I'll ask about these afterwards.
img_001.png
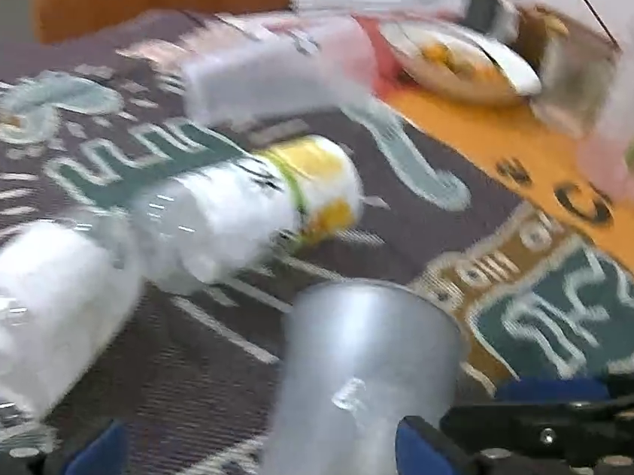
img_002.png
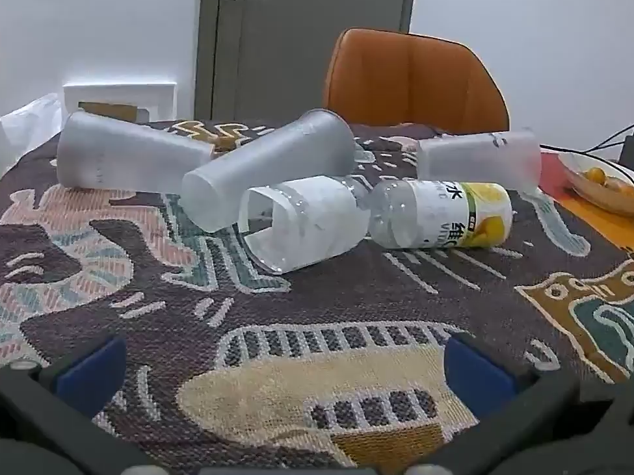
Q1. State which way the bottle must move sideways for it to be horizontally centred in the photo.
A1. Left.

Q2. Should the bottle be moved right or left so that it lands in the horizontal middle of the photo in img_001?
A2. Right.

